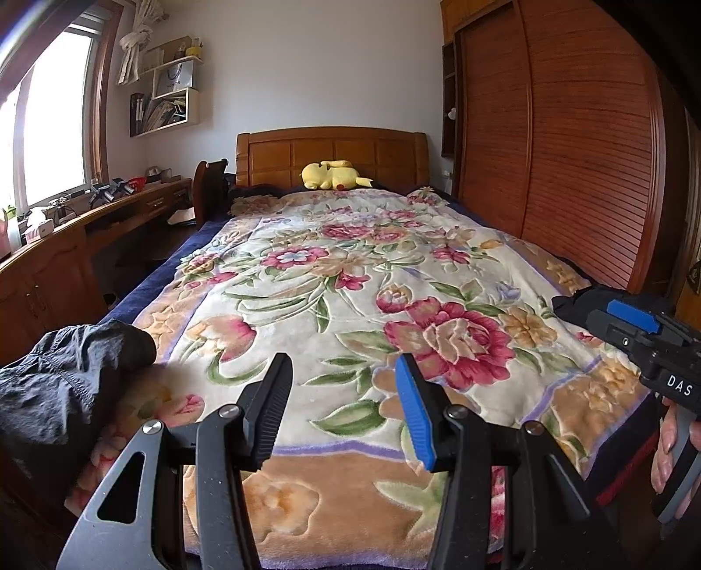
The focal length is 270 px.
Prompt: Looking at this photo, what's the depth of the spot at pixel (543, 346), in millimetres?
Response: Close to 447 millimetres.

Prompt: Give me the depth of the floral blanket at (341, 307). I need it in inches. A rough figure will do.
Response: About 23 inches.

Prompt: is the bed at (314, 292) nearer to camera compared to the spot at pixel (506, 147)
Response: yes

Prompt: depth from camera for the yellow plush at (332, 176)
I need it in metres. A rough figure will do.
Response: 1.64 metres, roughly.

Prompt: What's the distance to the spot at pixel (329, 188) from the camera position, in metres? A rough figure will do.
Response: The depth is 1.65 metres.

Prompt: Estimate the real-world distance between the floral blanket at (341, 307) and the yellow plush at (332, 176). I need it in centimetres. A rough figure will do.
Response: Roughly 132 centimetres in a straight line.

